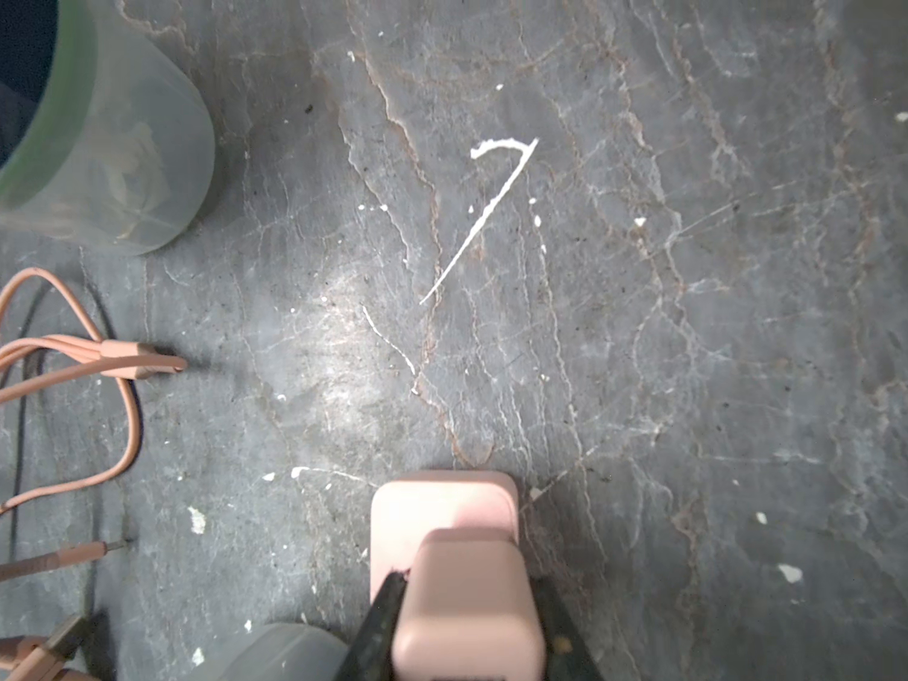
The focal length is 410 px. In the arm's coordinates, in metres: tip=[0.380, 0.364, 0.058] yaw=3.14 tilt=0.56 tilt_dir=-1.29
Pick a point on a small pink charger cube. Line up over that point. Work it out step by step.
Small pink charger cube: pixel (465, 615)
Spot straight below the gripper: (478, 593)
Offset right in the image ≈ 0.003 m
Offset up in the image ≈ 0.010 m (measured in the arm's xy plane; from this camera angle, the point appears below the landing spot)
Image right, in the arm's axes = (cos(yaw), sin(yaw)) = (cos(3.14), sin(3.14)) = (-1.000, 0.002)
Image up, in the arm's axes = (-sin(yaw), cos(yaw)) = (-0.002, -1.000)
Move = offset right × image right + offset up × image up = 0.003 × (-1.000, 0.002) + 0.010 × (-0.002, -1.000) = (-0.003, -0.010) m
Goal = tip + move = (0.380, 0.364) + (-0.003, -0.010) = (0.377, 0.354) m
Distance to move = √((-0.003)² + (-0.010)²) = 0.010 m
Lined up to begin with (within 0.02 m)? 0.010 < 0.02, so yes
